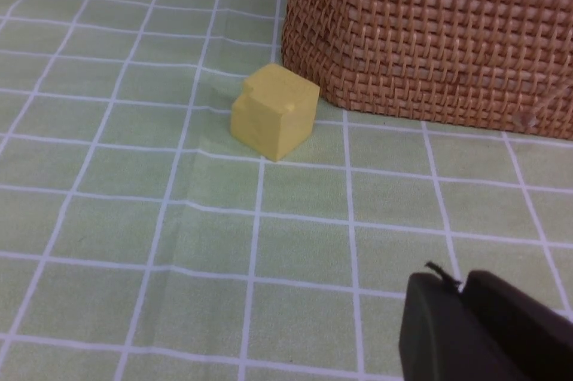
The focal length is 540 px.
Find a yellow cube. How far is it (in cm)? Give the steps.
Position in the image: (276, 111)
Edge pixels: (254, 150), (295, 73)
Size in the image = sqrt((295 - 254)^2 + (150 - 73)^2) = 87 px
Actual size: about 4.8 cm
Distance = focal length * actual size / size in the image = 540 * 4.8 / 87 = 29.8 cm
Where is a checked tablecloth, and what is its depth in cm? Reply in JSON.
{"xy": [35, 221], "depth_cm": 26.3}
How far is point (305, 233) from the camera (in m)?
0.27
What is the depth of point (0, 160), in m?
0.29
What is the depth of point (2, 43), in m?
0.37
